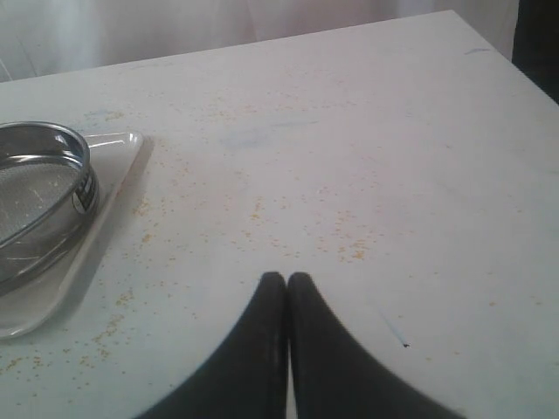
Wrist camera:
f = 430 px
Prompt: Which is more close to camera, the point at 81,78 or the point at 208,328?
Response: Looks like the point at 208,328.

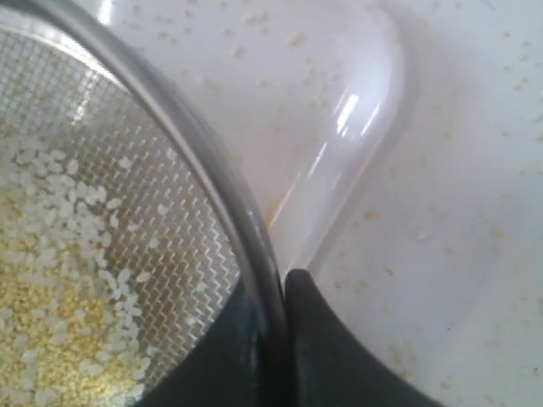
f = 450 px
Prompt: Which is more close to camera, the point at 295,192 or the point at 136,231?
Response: Looks like the point at 136,231.

